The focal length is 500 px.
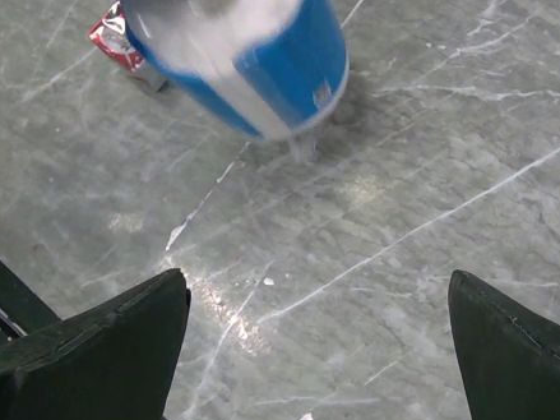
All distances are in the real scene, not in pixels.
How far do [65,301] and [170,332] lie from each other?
336 mm

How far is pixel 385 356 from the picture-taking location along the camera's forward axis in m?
0.36

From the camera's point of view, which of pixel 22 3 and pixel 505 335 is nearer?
pixel 505 335

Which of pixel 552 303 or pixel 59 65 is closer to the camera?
pixel 552 303

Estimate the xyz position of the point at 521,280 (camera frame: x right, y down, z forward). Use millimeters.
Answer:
(176, 51, 349)

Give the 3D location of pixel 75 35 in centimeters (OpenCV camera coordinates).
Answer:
(-18.2, -15.7, 47.4)

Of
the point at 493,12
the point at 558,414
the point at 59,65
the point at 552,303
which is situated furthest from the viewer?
the point at 59,65

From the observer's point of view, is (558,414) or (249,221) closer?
(558,414)

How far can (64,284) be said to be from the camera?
437 millimetres

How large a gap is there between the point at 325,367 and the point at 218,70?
0.23 m

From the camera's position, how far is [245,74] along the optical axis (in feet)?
0.86

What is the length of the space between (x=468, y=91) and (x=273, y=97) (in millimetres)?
179

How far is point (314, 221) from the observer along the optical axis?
0.39 m

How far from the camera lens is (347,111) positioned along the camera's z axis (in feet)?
1.32

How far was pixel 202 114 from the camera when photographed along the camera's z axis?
431mm

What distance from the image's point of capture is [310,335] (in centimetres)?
38.0

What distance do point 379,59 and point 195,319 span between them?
0.837 ft

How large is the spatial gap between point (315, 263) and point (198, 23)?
196 mm

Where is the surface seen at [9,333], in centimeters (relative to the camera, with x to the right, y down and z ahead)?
(-22.7, 10.5, 44.3)

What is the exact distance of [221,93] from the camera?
27.6 centimetres

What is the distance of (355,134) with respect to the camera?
1.301 feet

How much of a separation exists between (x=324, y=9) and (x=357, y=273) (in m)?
0.19

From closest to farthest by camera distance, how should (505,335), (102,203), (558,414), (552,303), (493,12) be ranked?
1. (558,414)
2. (505,335)
3. (552,303)
4. (493,12)
5. (102,203)
